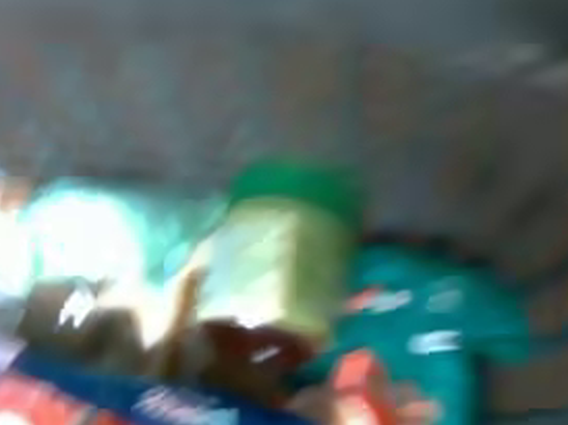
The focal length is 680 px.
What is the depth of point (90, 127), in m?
0.307
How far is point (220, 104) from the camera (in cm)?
27.6
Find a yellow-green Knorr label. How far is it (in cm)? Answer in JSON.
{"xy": [282, 243], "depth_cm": 30.4}
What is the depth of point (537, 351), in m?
0.329
